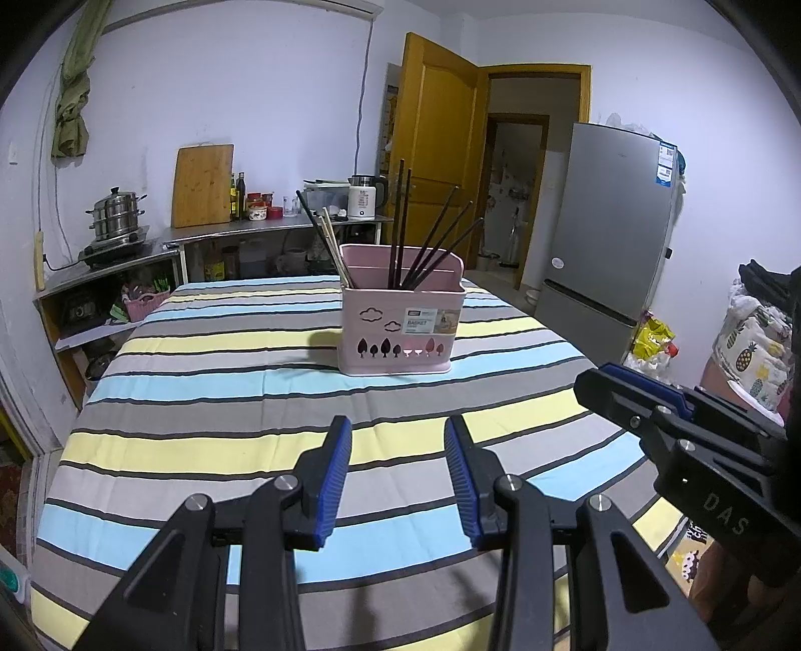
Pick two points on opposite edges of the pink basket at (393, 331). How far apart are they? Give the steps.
Physical size ≈ 13.7 cm
Edges: (342, 309), (460, 312)
Apparent size = √((460 - 342)² + (312 - 309)²) = 118 px
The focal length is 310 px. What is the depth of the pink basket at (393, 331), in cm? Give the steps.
Depth = focal length × physical size / apparent size = 310 × 13.7 / 118 = 36.0 cm
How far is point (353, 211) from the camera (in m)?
1.458
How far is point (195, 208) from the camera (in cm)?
121.6
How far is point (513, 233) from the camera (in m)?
3.748
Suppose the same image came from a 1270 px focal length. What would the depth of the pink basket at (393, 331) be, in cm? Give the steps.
Depth = focal length × physical size / apparent size = 1270 × 13.7 / 118 = 147.4 cm
